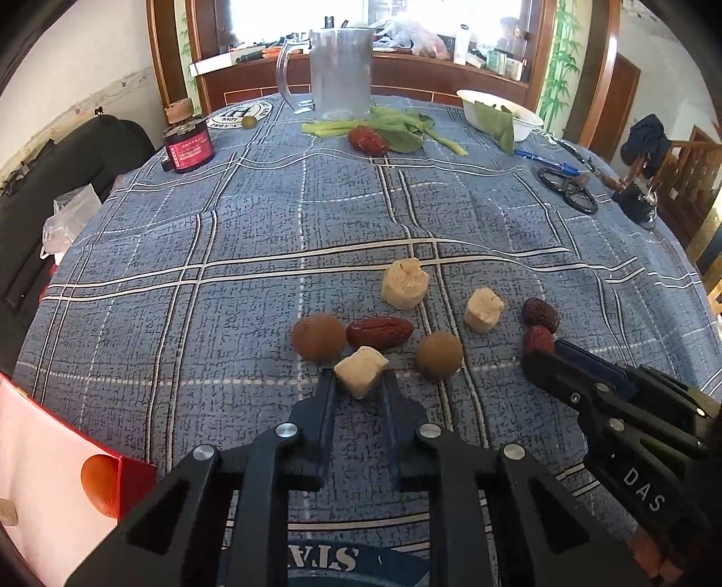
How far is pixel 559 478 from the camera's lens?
0.094 meters

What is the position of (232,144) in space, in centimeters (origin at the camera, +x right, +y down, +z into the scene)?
(-16.5, -21.2, 29.5)

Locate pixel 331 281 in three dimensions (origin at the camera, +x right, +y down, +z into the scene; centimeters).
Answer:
(-1.5, -1.4, 16.3)

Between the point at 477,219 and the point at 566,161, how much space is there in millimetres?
336

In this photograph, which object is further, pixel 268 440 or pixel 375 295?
pixel 375 295

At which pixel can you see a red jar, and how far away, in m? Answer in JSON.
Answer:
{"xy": [187, 145], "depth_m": 0.237}

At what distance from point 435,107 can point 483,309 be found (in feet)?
1.478

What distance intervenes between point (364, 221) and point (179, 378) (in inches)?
6.02

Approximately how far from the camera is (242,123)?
1.076ft

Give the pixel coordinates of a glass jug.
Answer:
(341,72)

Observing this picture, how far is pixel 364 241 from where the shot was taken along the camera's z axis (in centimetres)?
17.8

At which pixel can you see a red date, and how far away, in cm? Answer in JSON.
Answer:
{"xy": [368, 139], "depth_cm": 25.0}

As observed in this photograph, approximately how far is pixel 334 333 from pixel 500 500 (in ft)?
0.311

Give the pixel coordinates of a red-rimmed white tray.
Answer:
(136, 470)

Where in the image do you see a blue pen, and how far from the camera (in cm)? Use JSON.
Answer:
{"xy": [546, 160], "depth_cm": 29.7}

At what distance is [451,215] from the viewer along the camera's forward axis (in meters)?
0.199

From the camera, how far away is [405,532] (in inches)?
3.46

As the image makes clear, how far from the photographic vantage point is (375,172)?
0.736 ft

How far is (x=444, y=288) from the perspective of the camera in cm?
16.2

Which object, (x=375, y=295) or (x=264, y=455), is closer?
(x=264, y=455)

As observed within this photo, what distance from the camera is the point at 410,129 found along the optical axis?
305 mm

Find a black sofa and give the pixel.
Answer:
(27, 217)
